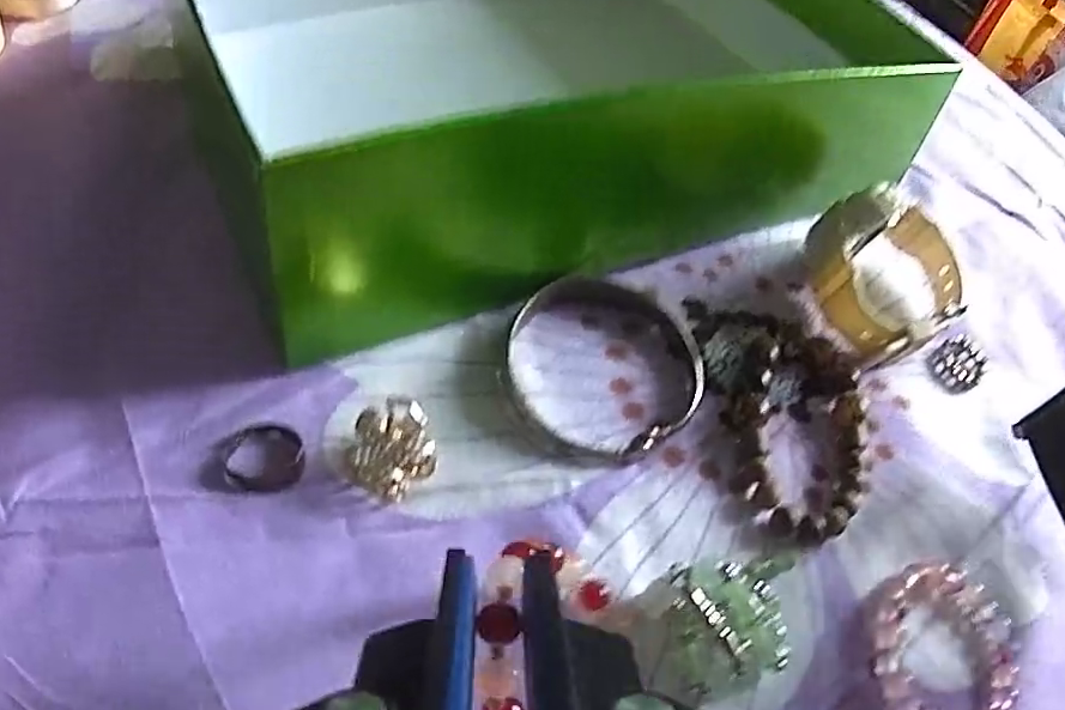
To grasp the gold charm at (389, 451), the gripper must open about 0.9 inches.
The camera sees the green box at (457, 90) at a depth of 11.4 inches.
